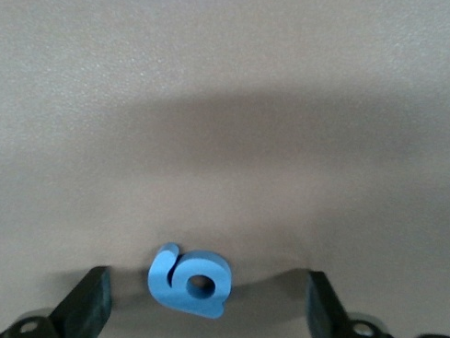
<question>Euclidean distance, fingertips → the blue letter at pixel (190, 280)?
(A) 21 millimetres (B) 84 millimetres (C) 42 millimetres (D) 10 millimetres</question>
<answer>A</answer>
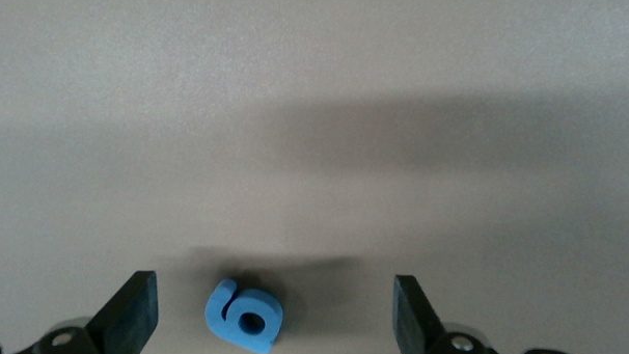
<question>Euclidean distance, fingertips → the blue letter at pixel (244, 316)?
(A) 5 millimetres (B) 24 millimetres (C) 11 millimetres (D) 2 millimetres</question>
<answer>B</answer>
